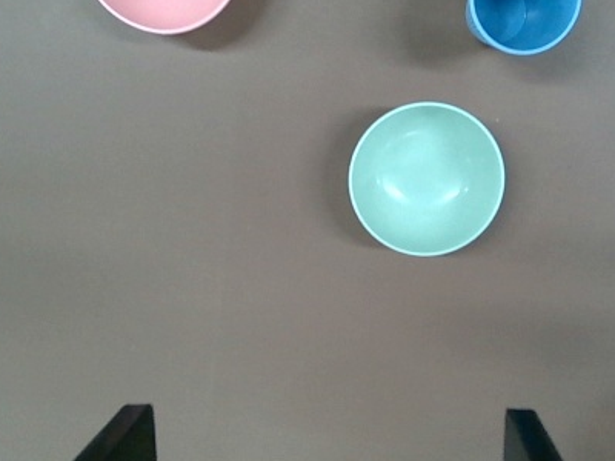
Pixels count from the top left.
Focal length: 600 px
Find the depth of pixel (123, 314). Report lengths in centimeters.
62.3 centimeters
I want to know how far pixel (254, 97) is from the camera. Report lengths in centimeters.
55.8 centimeters
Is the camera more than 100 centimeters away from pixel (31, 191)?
no
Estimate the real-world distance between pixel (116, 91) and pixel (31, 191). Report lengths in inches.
5.1 inches
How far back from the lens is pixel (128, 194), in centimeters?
59.2 centimeters
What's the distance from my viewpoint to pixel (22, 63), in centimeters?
57.3 centimeters
